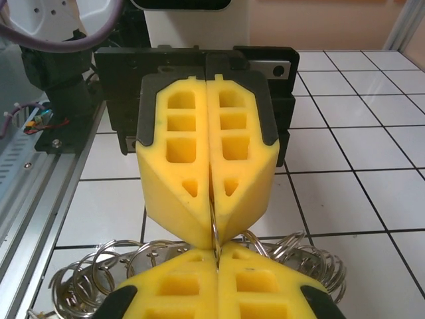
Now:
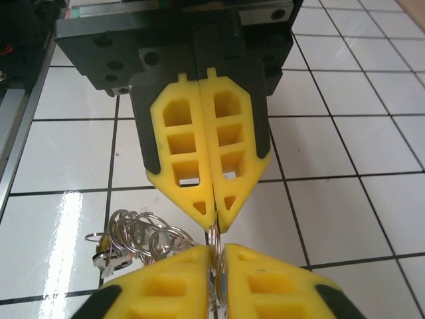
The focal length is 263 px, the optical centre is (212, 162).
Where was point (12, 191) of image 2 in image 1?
[57, 244]
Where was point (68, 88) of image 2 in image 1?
[110, 151]
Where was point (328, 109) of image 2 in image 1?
[350, 164]
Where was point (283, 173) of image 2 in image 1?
[307, 229]
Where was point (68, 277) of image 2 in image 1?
out of view
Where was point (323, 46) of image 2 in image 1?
[341, 105]
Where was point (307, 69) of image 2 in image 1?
[326, 127]
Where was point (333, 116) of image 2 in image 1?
[355, 171]
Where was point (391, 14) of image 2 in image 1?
[407, 73]
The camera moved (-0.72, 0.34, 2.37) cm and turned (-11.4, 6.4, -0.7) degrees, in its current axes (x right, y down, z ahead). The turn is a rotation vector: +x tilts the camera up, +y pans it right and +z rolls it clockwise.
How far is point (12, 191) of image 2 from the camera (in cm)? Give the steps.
Match in image 1: (57, 244)
Lens distortion: small
With the camera's turn undone = (57, 244) rotated by (11.4, -6.4, 0.7) degrees = (21, 191)
Disparity in x = 21 - 12 = 9 px, too small to triangulate
Depth by eye: about 26.9 cm
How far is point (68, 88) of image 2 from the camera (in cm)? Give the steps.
Match in image 1: (110, 151)
Lens distortion: small
With the camera's turn undone = (110, 151) rotated by (11.4, -6.4, 0.7) degrees = (71, 94)
Disparity in y = 94 - 88 = 6 px, too small to triangulate
Depth by eye: about 35.1 cm
